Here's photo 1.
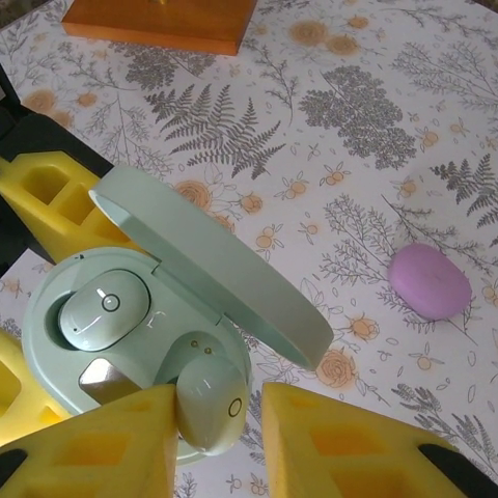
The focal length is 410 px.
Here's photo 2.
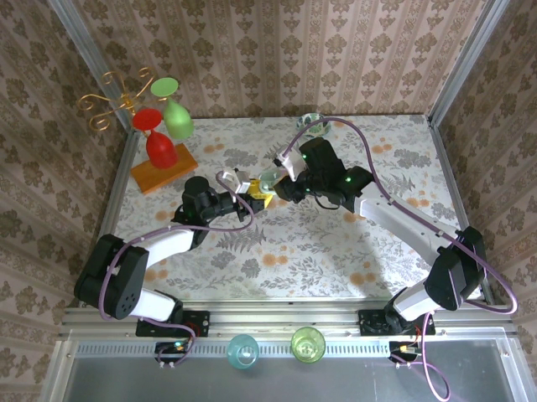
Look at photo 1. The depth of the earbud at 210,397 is 8.2cm.
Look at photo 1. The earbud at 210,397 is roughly 1.5cm across.
